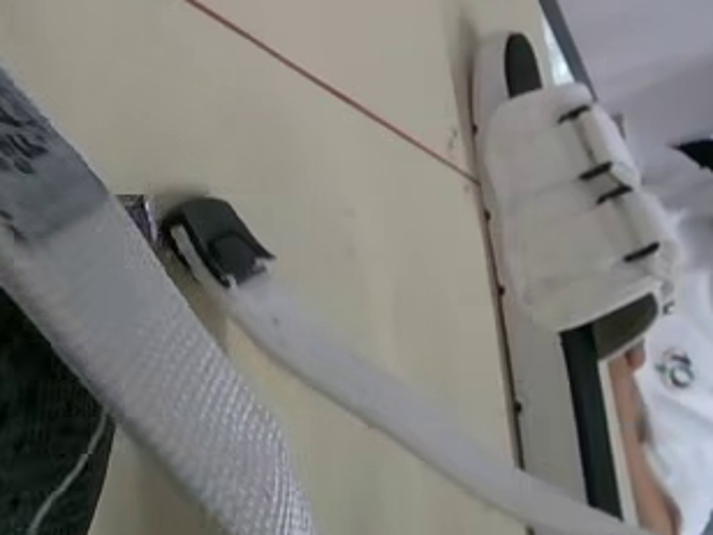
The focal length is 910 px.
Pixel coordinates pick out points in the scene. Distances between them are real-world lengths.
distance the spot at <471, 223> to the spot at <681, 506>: 85.1 cm
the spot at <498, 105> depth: 41.6 cm
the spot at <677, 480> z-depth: 110.8 cm
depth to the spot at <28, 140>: 7.3 cm
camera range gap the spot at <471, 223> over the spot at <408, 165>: 6.2 cm
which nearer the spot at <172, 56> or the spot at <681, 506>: The spot at <172, 56>
